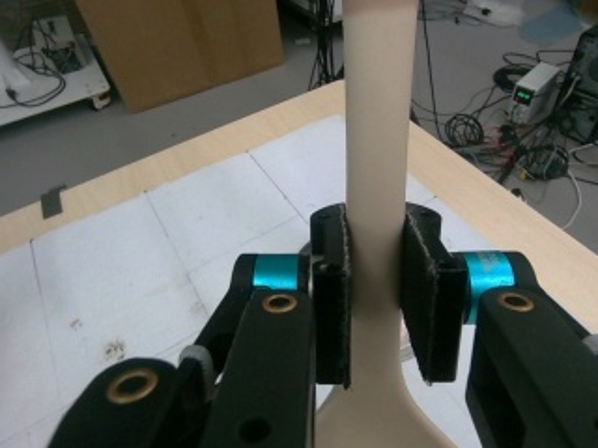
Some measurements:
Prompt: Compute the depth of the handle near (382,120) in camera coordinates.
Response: ~8.6 cm

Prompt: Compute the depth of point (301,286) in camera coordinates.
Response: ~8.1 cm

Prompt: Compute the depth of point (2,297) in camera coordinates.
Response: ~40.2 cm

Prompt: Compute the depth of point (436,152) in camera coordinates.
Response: ~49.2 cm

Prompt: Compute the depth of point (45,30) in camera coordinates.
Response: ~187.9 cm

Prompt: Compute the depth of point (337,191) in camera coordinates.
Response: ~44.6 cm

